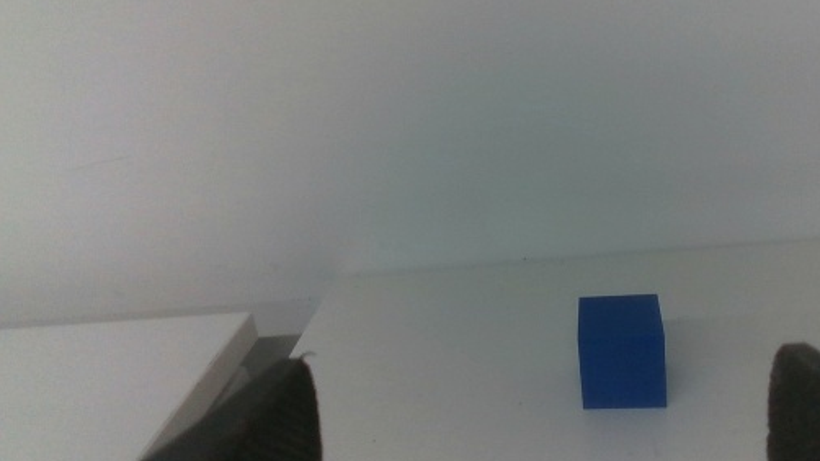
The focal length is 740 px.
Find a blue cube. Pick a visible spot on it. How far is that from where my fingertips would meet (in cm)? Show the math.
Where the fingertips would meet: pixel (543, 408), depth ~ 11.9 cm
Blue cube: pixel (619, 319), depth ~ 44.5 cm
Ahead = object depth - fingertip depth = 44.5 - 11.9 = 32.6 cm
Right of the fingertips ~ 5.7 cm
Down from the fingertips ~ 3.1 cm
Total distance = sqrt(ahead**2 + right**2 + down**2) = sqrt(32.6**2 + 5.7**2 + 3.1**2) = 33.2 cm
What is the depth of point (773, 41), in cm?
56.9
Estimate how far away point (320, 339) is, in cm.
56.7
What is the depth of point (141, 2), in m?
0.577
